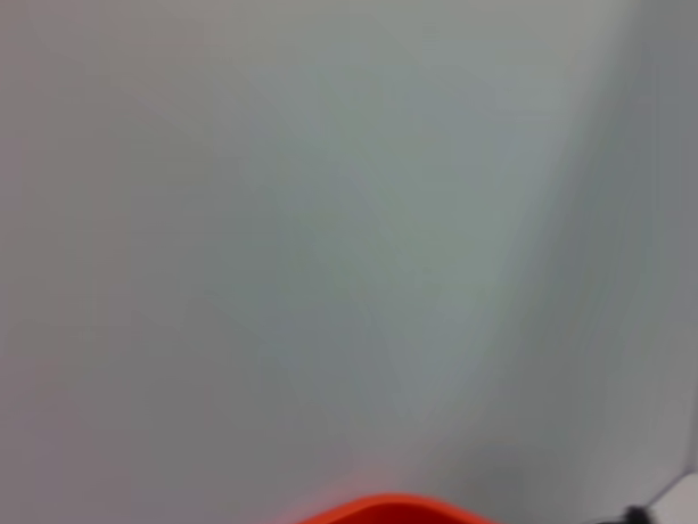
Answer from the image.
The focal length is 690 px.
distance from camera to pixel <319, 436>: 37.0 centimetres
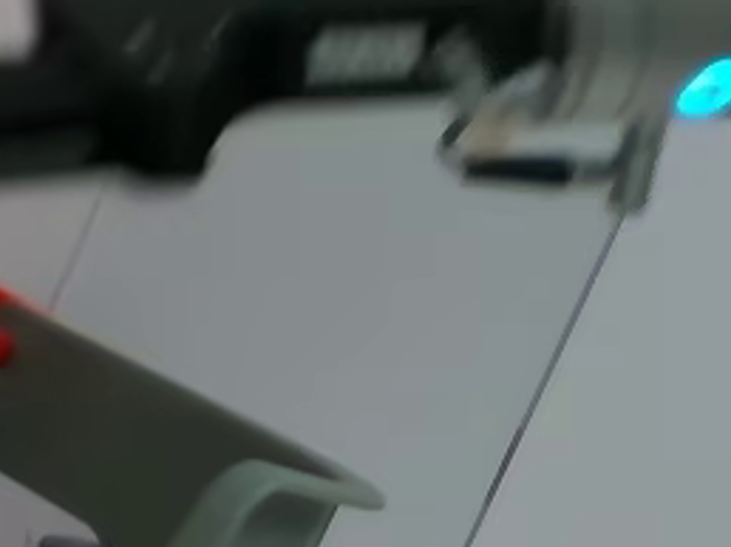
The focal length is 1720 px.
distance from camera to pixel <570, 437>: 92.1 centimetres
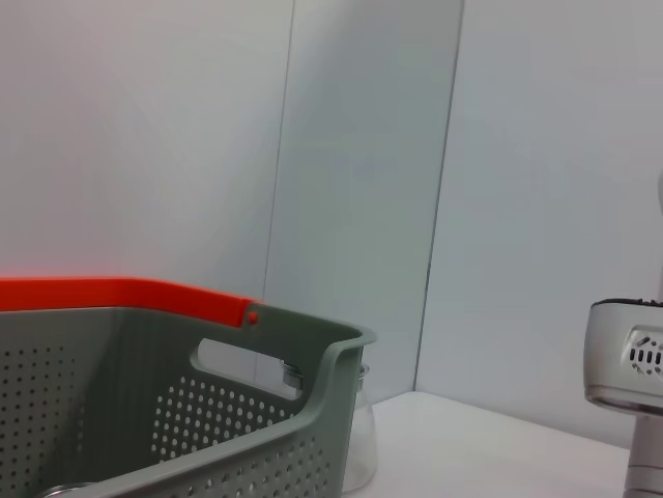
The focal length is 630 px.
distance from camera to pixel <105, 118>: 49.5 centimetres
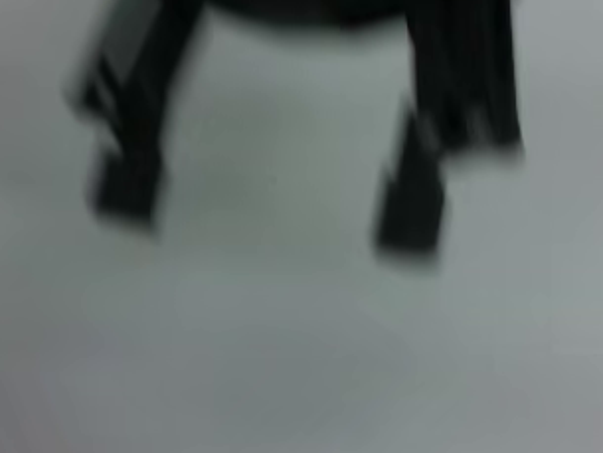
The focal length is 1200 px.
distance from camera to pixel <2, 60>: 41.8 centimetres
